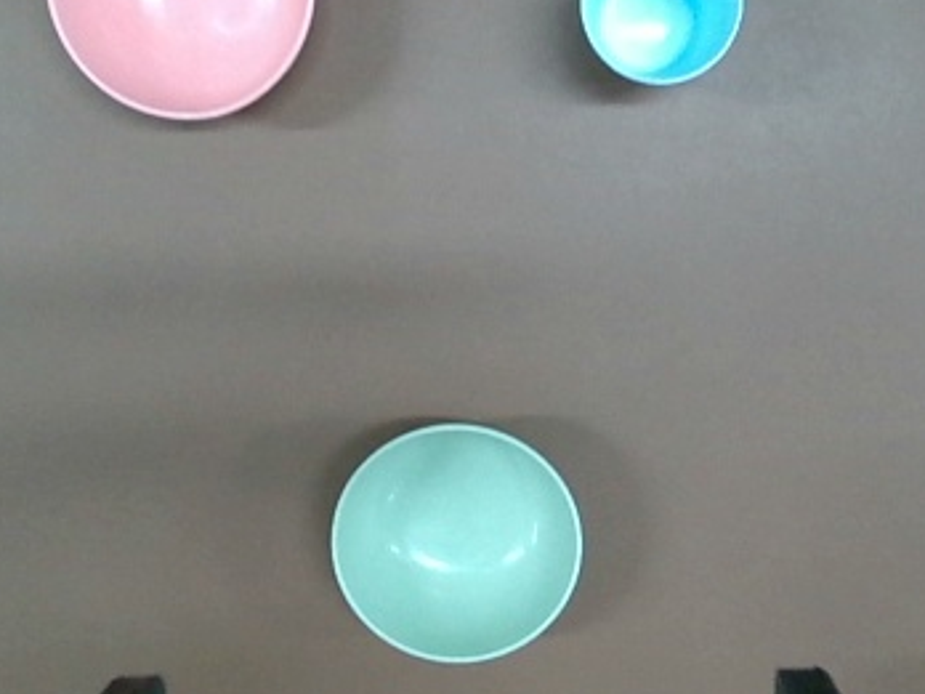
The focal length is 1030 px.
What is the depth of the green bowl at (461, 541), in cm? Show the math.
Actual span ≈ 14.0 cm
Edges: (330, 543), (583, 543)
Span in pixels = 583 − 330 = 253 px
Distance = focal length × actual span ÷ span in pixels = 1030 × 14.0 ÷ 253 = 57.0 cm
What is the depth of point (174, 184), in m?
0.578
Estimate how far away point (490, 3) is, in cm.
56.3
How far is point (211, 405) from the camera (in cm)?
59.6
